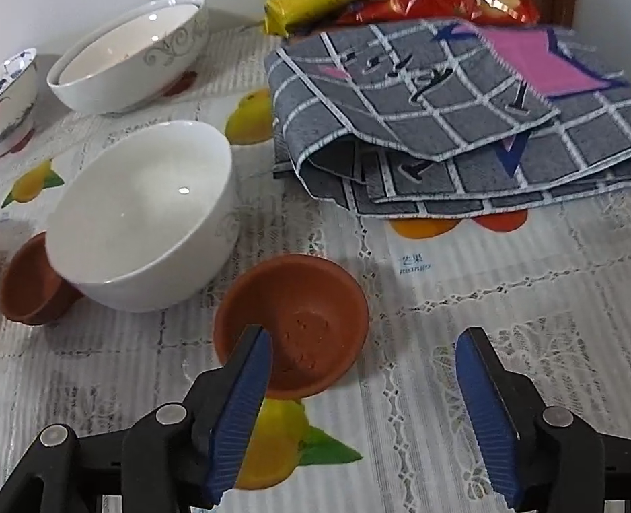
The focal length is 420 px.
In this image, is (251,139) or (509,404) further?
(251,139)

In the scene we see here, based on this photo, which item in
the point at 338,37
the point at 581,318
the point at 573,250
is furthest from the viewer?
the point at 338,37

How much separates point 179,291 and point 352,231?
102 millimetres

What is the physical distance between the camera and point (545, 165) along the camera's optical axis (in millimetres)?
214

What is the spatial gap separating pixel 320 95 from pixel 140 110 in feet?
0.809

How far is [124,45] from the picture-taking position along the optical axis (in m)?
0.434

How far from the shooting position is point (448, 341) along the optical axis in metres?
0.190

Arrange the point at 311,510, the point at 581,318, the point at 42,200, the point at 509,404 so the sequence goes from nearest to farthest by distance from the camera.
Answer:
the point at 509,404 → the point at 311,510 → the point at 581,318 → the point at 42,200

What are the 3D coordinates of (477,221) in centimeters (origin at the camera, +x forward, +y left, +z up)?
(22.5, -9.3, 2.0)

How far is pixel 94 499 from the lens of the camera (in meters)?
0.062

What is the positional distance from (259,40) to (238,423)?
1.449ft

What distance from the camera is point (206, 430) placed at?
0.072 meters

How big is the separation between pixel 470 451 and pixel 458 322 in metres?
0.064

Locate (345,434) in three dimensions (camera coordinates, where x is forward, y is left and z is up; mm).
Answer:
(176, -12, -81)

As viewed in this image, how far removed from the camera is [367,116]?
0.230 m

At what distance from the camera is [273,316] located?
0.205 meters

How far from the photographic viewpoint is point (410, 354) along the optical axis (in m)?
0.192

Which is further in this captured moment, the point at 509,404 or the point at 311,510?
the point at 311,510

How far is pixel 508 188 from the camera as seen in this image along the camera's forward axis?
215 millimetres

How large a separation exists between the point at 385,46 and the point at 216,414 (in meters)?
0.285

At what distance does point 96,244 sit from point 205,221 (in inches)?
3.73

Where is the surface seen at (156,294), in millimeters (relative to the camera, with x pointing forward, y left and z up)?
(192, 78, -19)
